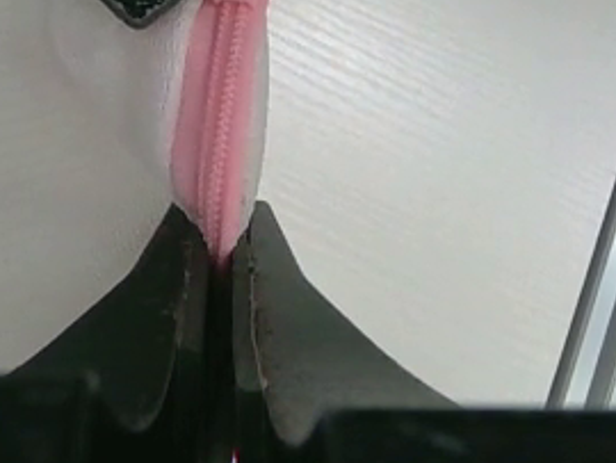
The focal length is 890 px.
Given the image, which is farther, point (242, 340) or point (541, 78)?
point (541, 78)

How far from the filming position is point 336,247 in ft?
1.054

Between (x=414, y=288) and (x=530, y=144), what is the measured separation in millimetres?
73

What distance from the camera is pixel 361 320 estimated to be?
12.81 inches

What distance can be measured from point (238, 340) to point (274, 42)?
0.760 feet

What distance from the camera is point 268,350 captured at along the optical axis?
3.42 inches

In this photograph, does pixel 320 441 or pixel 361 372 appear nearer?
pixel 320 441

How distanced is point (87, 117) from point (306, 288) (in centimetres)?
20.7

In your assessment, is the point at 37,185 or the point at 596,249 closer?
the point at 37,185

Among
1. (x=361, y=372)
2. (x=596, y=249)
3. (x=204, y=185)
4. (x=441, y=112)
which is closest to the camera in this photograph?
(x=361, y=372)

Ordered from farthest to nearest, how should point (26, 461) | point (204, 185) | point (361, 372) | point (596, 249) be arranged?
point (596, 249)
point (204, 185)
point (361, 372)
point (26, 461)

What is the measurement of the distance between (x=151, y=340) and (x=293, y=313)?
1.6 cm

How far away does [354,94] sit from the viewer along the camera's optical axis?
32.3 centimetres

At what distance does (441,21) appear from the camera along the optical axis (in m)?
0.335

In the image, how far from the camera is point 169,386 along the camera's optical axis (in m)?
0.076

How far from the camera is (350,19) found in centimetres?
32.1

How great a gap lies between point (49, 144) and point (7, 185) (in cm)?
1.9

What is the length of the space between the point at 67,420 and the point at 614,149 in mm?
354

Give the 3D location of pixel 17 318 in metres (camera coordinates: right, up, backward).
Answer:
(-0.095, -0.028, -0.288)

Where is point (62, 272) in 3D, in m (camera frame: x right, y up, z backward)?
(-0.082, -0.014, -0.294)

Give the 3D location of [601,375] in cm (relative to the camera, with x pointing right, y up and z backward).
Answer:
(11.0, -5.3, -36.1)

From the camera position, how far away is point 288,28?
0.312 metres

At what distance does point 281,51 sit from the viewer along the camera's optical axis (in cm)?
31.1
